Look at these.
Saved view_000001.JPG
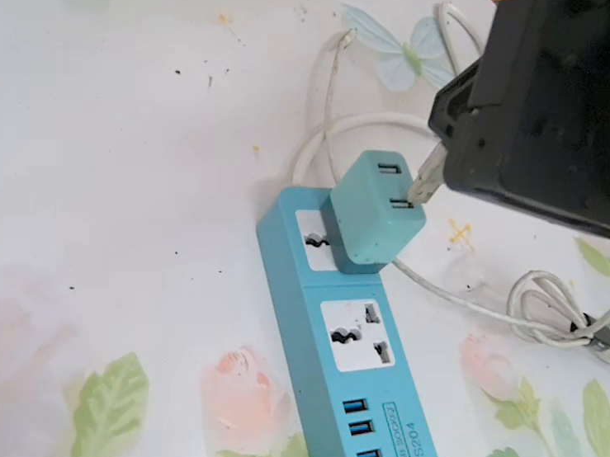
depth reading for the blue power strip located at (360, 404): 25.4 cm
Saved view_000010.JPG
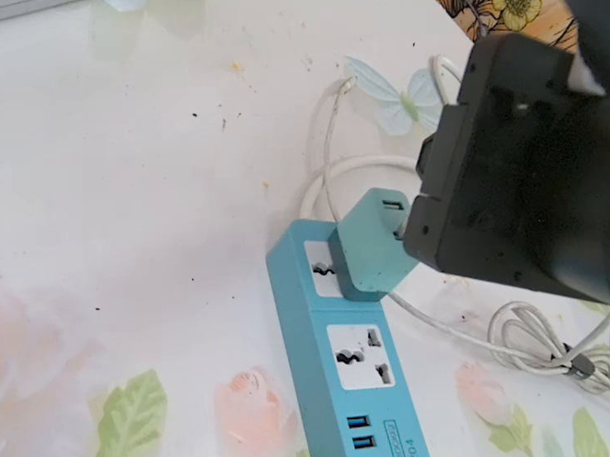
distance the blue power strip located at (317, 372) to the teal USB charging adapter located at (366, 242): 6.8 cm
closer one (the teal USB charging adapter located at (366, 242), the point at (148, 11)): The teal USB charging adapter located at (366, 242)
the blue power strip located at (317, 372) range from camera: 28.1 cm
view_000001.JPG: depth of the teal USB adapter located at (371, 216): 26.3 cm
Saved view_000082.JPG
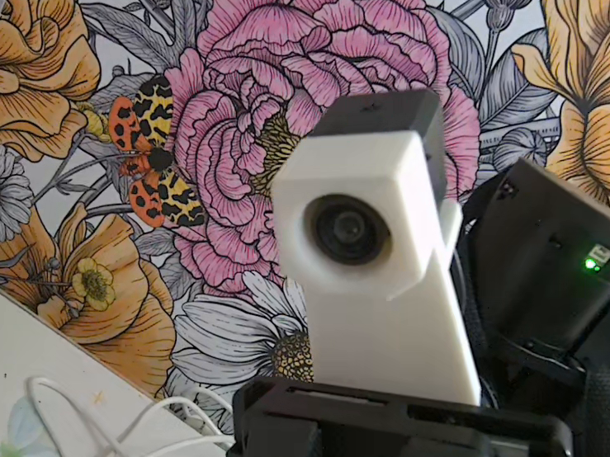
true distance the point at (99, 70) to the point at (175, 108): 9.1 cm
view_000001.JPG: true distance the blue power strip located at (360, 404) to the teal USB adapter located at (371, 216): 8.2 cm
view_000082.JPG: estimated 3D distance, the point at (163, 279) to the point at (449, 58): 39.2 cm
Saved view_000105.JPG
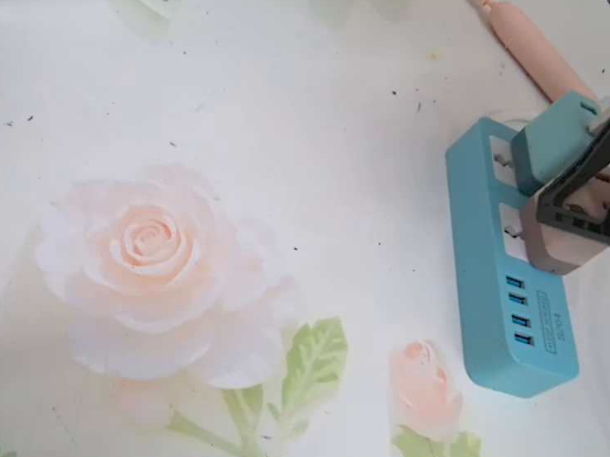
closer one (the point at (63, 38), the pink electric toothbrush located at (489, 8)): The point at (63, 38)
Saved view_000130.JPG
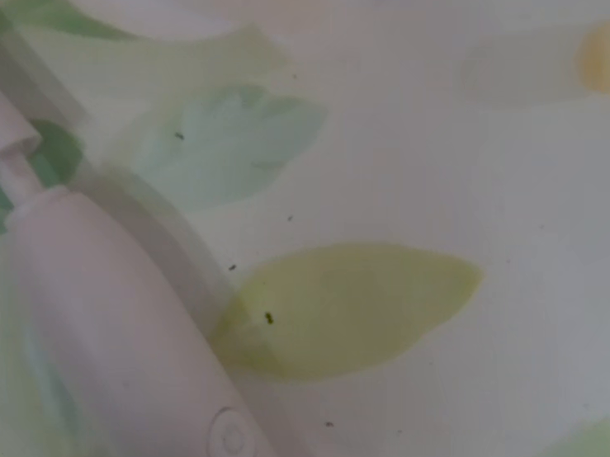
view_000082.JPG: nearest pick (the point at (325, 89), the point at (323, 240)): The point at (323, 240)
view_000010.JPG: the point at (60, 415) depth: 23.5 cm
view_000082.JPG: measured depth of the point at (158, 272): 67.1 cm
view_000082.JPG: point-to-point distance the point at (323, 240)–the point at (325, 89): 47.4 cm
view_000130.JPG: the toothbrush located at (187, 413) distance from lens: 9.1 cm
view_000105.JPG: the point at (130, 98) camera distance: 29.4 cm
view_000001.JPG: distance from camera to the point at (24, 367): 22.5 cm
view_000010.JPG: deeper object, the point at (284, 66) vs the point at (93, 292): The point at (284, 66)
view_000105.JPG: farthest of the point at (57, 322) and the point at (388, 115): The point at (388, 115)
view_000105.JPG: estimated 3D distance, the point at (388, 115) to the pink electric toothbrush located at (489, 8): 18.7 cm
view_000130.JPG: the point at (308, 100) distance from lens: 11.0 cm
